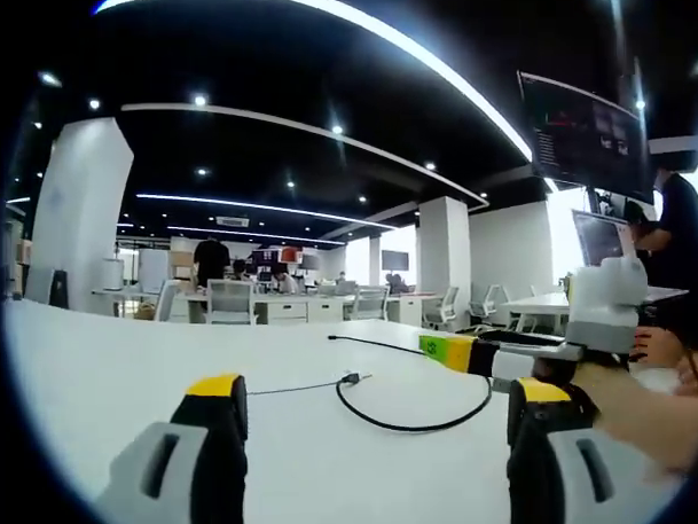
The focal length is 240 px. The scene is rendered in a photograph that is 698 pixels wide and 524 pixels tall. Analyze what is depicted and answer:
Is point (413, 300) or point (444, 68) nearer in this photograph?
point (444, 68)

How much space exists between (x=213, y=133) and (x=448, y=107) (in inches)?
125.29

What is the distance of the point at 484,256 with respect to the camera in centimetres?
491.5

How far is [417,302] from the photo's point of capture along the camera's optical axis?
3.137 metres

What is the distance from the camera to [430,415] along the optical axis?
0.263 meters

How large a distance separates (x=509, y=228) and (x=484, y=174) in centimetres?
147.8

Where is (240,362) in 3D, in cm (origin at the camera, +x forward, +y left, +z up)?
(45.0, 23.8, -21.3)

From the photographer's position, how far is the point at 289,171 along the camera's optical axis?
408.5 cm

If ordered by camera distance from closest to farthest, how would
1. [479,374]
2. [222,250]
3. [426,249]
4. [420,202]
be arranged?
1. [479,374]
2. [222,250]
3. [426,249]
4. [420,202]

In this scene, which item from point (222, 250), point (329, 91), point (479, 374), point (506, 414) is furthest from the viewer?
point (222, 250)

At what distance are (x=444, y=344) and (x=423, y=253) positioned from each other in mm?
4653

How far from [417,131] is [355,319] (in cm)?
258.8

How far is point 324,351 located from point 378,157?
11.900 ft

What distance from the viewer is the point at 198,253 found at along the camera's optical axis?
106.62 inches

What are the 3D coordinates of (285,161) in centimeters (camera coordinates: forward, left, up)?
(374.1, 109.2, 168.9)

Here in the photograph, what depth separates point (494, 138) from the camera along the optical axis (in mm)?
2688

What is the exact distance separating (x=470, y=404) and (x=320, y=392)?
23.5 cm

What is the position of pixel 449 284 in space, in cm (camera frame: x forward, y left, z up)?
(399.9, -177.5, -40.7)

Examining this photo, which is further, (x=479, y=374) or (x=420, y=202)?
(x=420, y=202)

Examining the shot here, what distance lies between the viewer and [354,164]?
3865 mm

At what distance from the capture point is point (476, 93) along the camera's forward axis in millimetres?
1513

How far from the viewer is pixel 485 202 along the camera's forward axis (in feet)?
14.593

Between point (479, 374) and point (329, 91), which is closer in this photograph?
point (479, 374)
